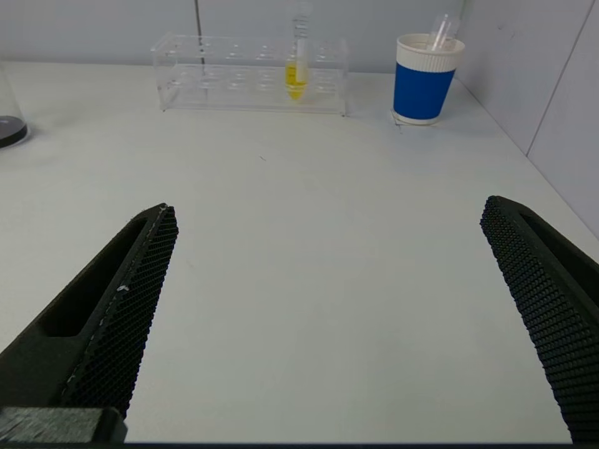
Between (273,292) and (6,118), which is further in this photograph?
(6,118)

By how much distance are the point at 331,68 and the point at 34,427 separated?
0.649 m

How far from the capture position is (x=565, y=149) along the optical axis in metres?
0.388

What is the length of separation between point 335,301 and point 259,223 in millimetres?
102

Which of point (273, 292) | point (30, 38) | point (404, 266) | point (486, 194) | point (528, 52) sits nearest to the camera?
point (273, 292)

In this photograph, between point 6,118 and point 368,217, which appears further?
point 6,118

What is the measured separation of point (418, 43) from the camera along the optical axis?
49.4cm

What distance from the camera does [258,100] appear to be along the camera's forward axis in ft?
1.739

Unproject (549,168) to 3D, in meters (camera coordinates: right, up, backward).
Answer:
(0.255, 0.058, -0.414)

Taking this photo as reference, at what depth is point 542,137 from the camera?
16.72 inches

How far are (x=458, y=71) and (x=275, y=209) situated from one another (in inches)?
18.36

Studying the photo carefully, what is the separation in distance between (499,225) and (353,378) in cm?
15.3

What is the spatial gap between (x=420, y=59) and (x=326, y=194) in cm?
20.3

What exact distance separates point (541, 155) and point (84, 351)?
46.9 cm

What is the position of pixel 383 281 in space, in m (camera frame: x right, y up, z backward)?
(0.061, -0.042, -0.298)

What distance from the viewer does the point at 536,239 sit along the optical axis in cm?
9.9

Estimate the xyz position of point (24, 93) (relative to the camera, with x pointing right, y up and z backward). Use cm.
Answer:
(-37.3, 17.7, -54.7)

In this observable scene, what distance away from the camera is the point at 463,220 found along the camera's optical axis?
0.359m

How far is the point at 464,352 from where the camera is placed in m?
0.252

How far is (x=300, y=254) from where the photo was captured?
31.6 cm

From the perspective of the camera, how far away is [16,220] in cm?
33.7

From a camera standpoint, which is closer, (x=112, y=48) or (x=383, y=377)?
(x=383, y=377)

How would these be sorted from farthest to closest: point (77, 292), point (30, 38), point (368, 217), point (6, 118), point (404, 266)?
point (30, 38)
point (6, 118)
point (368, 217)
point (404, 266)
point (77, 292)
